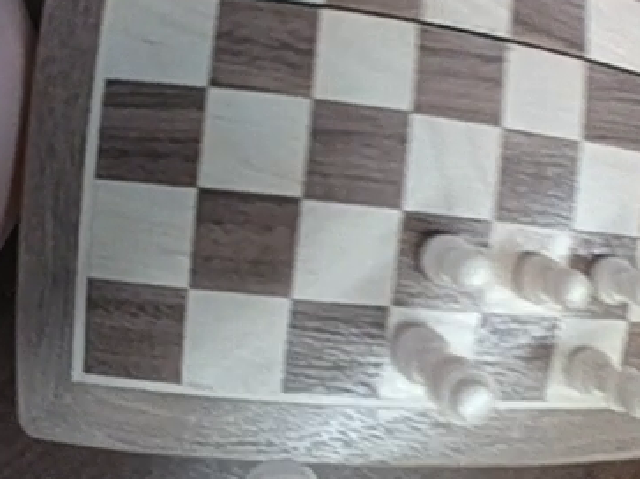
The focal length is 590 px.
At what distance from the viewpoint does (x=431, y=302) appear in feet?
0.60

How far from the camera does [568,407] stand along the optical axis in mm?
195

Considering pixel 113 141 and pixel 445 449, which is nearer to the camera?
pixel 113 141

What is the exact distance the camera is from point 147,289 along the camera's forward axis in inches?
6.68

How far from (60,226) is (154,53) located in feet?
0.19

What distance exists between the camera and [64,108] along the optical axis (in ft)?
0.53

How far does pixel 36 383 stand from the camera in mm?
167

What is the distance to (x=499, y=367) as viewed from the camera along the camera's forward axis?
18.9 centimetres

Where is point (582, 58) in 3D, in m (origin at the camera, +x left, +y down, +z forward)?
(-0.090, -0.061, 0.184)

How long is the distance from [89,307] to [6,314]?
46 mm

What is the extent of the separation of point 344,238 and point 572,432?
112mm

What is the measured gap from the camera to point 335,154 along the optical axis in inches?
6.86

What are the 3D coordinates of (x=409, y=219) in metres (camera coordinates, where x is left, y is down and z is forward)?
(-0.027, -0.006, 0.179)

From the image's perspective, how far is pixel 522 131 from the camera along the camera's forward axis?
0.599 feet

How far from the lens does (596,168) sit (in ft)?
0.62

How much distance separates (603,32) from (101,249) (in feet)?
0.60

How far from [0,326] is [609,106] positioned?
226 mm

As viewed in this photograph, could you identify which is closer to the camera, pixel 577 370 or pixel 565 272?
pixel 565 272

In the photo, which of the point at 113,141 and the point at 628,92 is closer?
the point at 113,141

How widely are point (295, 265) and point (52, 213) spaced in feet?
0.24

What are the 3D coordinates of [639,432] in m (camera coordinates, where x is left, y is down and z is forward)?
(-0.125, 0.075, 0.202)
